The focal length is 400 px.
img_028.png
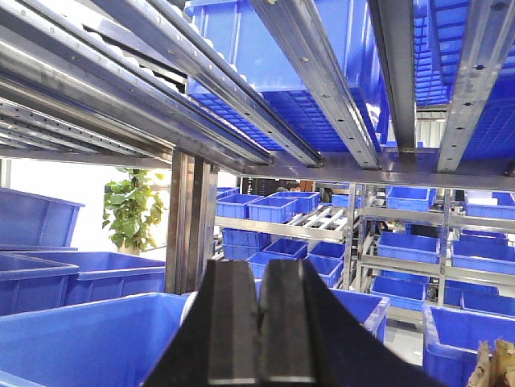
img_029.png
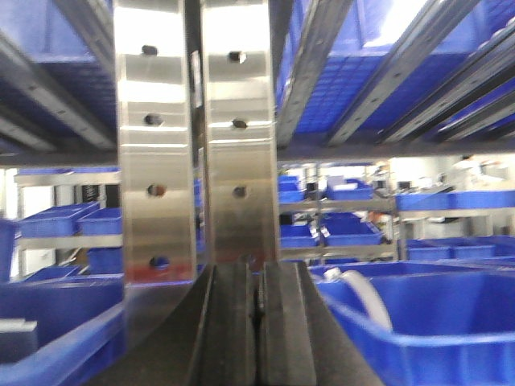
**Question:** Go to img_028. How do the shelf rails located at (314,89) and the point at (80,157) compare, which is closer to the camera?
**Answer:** The shelf rails located at (314,89).

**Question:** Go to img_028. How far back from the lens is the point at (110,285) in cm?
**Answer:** 92.3 centimetres.

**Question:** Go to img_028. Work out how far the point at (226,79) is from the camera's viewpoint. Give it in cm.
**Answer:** 53.5 centimetres.

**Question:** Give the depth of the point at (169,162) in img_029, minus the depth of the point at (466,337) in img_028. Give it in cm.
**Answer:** -65.0 centimetres.

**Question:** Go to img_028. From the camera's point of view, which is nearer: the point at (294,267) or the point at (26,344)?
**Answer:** The point at (294,267).

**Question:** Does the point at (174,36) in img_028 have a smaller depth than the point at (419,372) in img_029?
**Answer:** No.

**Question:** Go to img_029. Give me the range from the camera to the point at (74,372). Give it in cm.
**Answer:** 25.5 centimetres.

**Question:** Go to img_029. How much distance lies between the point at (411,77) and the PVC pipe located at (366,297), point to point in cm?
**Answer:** 39.6 centimetres.

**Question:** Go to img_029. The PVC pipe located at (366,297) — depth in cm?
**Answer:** 58.9 centimetres.

